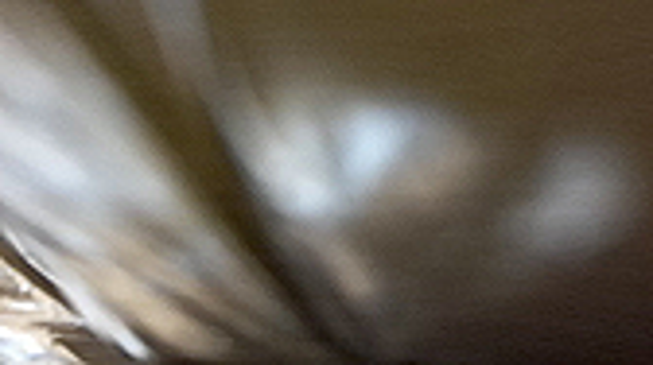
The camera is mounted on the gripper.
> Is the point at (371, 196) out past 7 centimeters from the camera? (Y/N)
N.
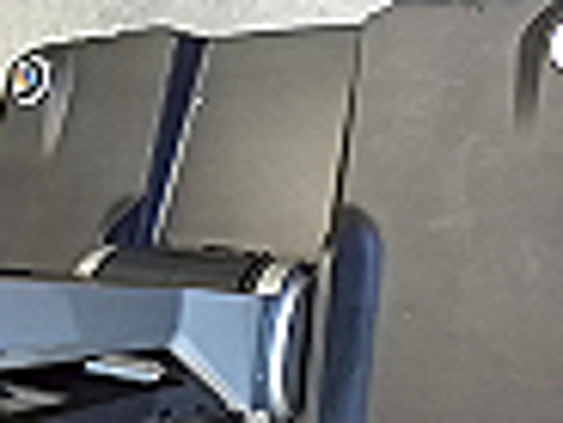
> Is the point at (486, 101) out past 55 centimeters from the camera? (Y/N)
N.
